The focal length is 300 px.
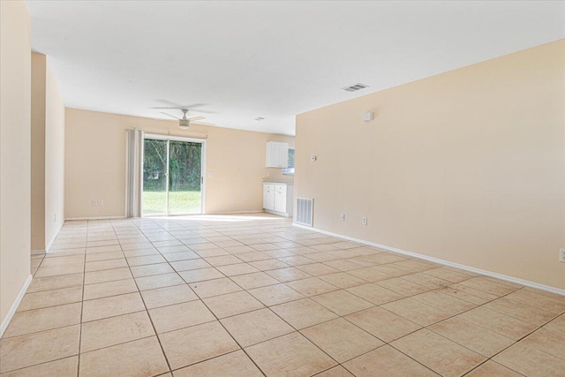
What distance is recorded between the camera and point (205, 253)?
3.84 m

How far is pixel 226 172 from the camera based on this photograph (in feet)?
27.0

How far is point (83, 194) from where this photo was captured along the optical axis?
6.44 m

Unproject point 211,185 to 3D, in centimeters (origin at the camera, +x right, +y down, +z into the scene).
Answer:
(-192, -7, 800)

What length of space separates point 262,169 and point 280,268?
5.84m

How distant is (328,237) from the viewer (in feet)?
16.9

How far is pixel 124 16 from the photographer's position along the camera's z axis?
2594 millimetres

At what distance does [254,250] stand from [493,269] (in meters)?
2.82

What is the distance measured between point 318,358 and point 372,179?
333 cm

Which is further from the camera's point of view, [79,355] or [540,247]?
[540,247]

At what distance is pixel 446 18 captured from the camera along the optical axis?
2504mm

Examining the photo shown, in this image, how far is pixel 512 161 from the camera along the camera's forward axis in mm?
3066

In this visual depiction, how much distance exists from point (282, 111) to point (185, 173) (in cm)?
321

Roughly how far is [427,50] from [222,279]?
315 cm

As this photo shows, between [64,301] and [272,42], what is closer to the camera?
[64,301]

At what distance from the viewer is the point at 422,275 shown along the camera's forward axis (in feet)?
10.5

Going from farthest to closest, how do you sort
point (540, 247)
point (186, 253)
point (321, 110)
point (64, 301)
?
point (321, 110) > point (186, 253) > point (540, 247) > point (64, 301)

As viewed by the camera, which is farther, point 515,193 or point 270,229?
point 270,229

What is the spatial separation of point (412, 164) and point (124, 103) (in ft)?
17.3

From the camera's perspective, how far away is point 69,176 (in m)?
6.28

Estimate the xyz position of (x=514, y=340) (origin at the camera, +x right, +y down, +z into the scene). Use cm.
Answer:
(151, 99, 193)

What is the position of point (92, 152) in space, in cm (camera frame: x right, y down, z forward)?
(-418, -79, 652)

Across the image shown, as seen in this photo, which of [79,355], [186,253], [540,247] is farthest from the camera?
[186,253]
